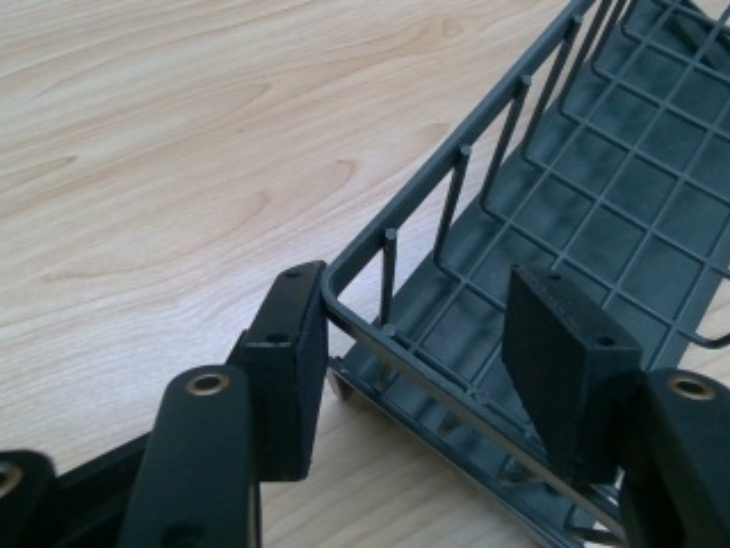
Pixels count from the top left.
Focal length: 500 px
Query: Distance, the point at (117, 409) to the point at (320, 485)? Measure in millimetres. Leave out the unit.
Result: 81
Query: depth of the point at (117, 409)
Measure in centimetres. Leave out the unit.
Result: 18.4
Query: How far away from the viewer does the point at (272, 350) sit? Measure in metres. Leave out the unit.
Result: 0.075
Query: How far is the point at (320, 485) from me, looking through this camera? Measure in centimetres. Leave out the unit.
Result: 17.4
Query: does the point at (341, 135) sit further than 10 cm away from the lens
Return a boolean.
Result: true
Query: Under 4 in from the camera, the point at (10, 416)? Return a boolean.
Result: false
